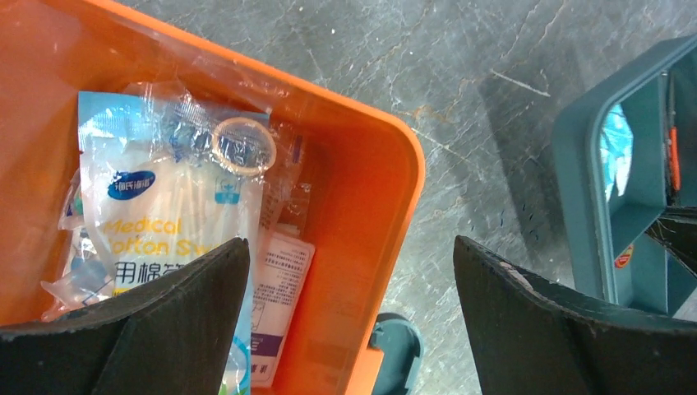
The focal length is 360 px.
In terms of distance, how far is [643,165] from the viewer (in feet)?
0.79

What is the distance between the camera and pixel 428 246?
0.985ft

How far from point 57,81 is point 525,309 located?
0.684ft

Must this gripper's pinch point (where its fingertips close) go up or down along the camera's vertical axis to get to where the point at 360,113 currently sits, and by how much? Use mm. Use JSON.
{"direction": "up", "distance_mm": 51}

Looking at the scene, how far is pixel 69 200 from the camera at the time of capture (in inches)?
7.60

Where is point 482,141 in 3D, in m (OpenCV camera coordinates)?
(0.109, -0.048, 0.304)

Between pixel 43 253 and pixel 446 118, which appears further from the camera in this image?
pixel 446 118

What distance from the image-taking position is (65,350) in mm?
54

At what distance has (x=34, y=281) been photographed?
198mm

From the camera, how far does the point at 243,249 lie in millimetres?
140

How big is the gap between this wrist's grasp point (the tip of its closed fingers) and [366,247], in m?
0.03

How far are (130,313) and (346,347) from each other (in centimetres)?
10.8

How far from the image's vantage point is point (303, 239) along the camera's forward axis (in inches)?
10.02

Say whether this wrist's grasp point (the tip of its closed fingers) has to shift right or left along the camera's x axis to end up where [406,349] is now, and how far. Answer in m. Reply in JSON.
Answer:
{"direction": "right", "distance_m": 0.028}

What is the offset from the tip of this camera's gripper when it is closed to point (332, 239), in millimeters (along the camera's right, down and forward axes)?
(-12, 7, 75)

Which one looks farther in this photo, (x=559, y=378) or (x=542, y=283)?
(x=542, y=283)

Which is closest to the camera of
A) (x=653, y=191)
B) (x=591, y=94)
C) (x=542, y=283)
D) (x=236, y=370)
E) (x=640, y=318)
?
(x=640, y=318)

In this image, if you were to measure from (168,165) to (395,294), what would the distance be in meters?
0.20

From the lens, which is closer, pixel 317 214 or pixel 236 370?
pixel 236 370

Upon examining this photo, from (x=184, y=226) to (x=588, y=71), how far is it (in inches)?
14.57

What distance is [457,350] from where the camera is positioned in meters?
0.33

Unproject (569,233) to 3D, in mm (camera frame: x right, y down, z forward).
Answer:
(143, 23, 235)

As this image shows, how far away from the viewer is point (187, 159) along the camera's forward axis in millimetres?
189

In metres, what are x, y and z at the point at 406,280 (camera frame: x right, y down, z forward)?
(0.044, 0.068, 0.297)

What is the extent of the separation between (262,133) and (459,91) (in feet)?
0.57

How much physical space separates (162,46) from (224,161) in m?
0.07

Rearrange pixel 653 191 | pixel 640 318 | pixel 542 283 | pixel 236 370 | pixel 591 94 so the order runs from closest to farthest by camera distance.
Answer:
pixel 640 318
pixel 542 283
pixel 236 370
pixel 591 94
pixel 653 191
